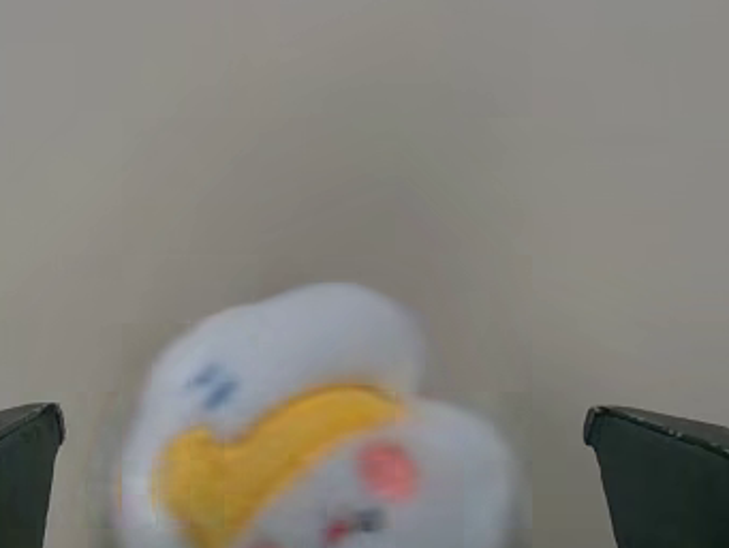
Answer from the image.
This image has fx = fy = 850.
### How far does the surface at 272,523 lie from the point of view of this shot?
approximately 10.6 centimeters

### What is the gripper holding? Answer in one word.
Nothing

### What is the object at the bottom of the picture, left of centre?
A white plush-like item with a yellow band

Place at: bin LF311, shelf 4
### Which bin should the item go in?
LF311

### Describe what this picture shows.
A blurry, soft-looking white object with yellow, pink and blue markings lies on a plain greyish surface, with a dark gripper jaw at each side of the view.

